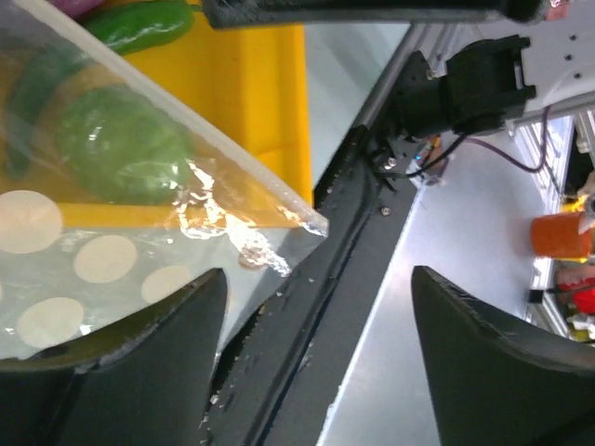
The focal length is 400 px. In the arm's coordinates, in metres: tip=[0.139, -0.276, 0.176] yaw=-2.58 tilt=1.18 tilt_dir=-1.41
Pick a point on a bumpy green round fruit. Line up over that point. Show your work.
Bumpy green round fruit: pixel (126, 148)
Where the gripper would land: (152, 278)
Offset right in the image ~ -0.040 m
Offset up in the image ~ 0.066 m
Image right, in the arm's axes = (cos(yaw), sin(yaw)) = (cos(-2.58), sin(-2.58)) = (-0.846, -0.533)
Image up, in the arm's axes = (-sin(yaw), cos(yaw)) = (0.533, -0.846)
Move = offset right * image right + offset up * image up = -0.040 * (-0.846, -0.533) + 0.066 * (0.533, -0.846) = (0.069, -0.035) m
Goal = tip + move = (0.139, -0.276) + (0.069, -0.035) = (0.208, -0.311) m
Length of the move = sqrt(0.069**2 + (-0.035)**2) = 0.077 m
Lined up before moving (within 0.02 m)? 0.077 >= 0.02, so no
